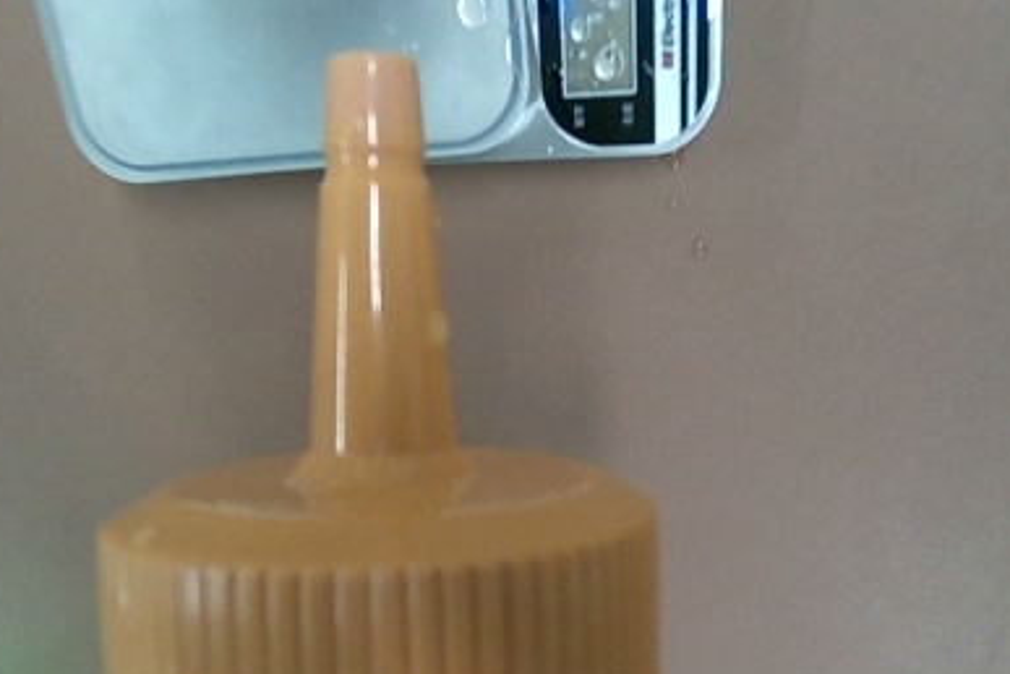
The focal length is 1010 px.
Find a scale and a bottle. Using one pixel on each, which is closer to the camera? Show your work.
Scale: pixel (551, 1), depth ≈ 28.6 cm
Bottle: pixel (384, 646), depth ≈ 15.1 cm
Compare the depths: 15.1 < 28.6
Answer: bottle
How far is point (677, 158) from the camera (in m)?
0.318
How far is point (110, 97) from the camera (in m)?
0.306
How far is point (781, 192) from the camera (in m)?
0.317
